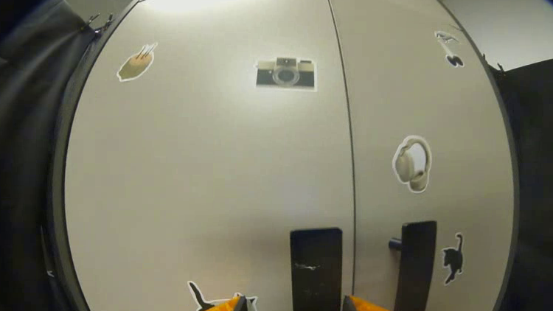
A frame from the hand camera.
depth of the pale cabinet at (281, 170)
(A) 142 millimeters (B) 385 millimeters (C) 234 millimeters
(A)

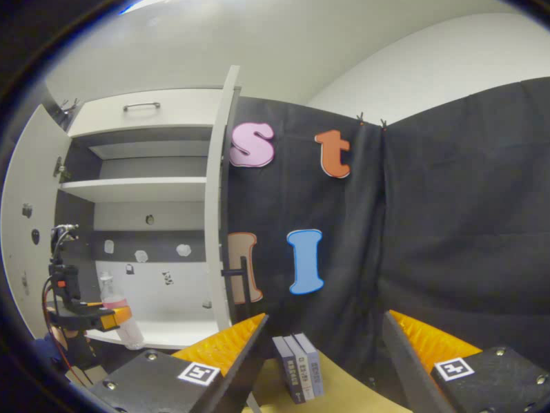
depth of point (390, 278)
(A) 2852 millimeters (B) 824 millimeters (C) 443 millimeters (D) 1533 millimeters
(B)

